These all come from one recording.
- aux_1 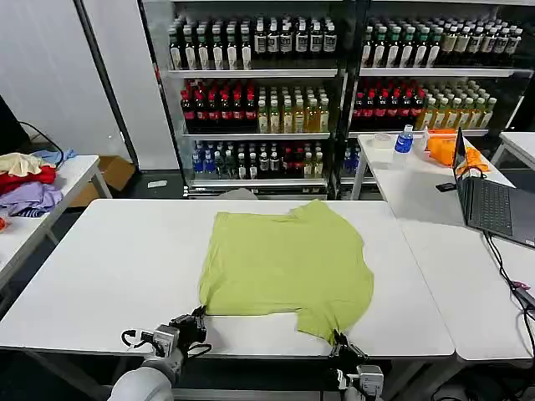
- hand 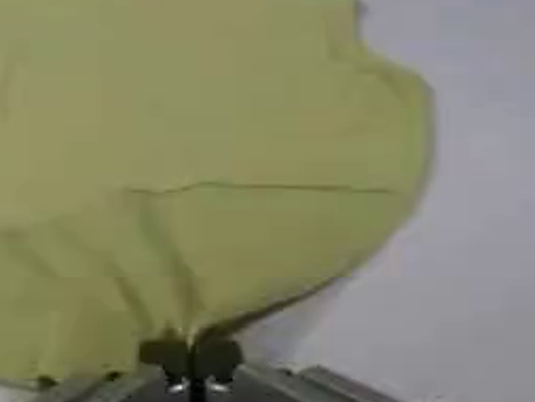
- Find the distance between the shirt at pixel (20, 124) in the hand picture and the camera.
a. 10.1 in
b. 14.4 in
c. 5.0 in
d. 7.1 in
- b
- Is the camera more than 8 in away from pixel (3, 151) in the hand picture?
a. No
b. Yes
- b
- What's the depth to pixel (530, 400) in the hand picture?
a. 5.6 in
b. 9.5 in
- b
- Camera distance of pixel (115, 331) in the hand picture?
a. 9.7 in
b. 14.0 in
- a
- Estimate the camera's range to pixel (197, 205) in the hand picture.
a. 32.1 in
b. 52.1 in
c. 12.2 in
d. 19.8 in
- c
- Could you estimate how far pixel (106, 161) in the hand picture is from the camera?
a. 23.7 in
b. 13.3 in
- b
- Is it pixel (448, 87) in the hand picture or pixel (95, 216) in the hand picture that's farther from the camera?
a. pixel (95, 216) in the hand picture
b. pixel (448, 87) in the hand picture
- b
